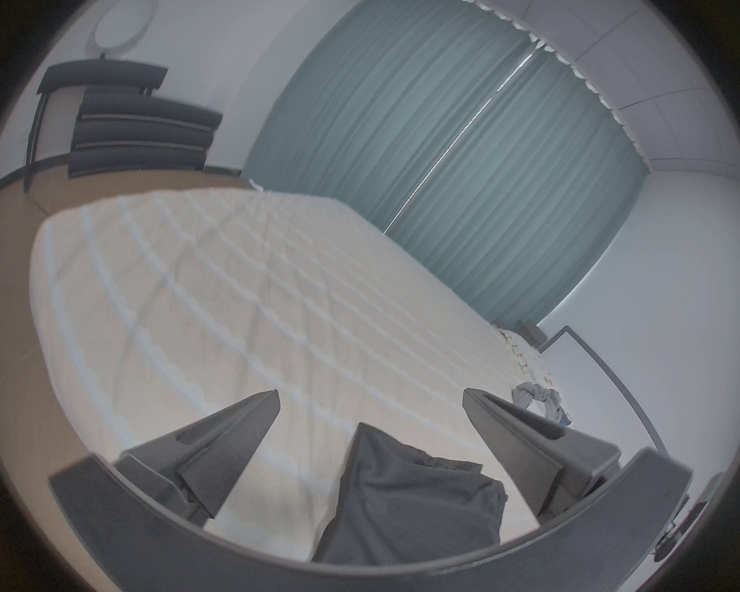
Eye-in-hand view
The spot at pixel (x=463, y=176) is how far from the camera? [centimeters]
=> 133.3 centimeters.
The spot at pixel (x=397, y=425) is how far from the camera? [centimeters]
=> 27.1 centimeters.
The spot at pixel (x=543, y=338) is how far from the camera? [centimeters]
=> 139.8 centimeters.
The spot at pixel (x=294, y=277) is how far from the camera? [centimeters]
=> 38.2 centimeters.
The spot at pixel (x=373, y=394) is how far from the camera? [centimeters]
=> 29.4 centimeters.
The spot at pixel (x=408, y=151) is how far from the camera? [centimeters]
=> 135.3 centimeters.
